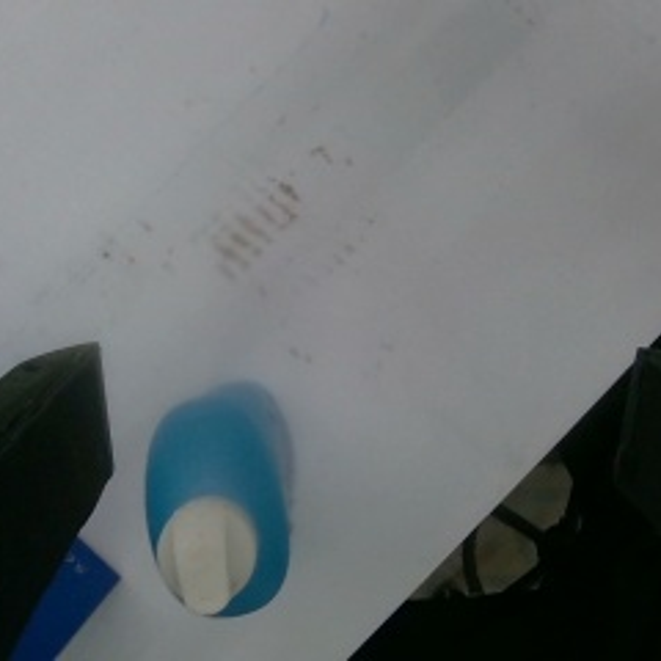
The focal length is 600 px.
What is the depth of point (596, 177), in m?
0.39
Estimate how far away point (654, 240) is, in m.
0.39
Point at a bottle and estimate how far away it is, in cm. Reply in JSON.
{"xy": [221, 450], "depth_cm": 22.5}
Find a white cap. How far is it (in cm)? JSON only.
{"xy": [207, 532], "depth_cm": 19.2}
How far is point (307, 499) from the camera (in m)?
0.39
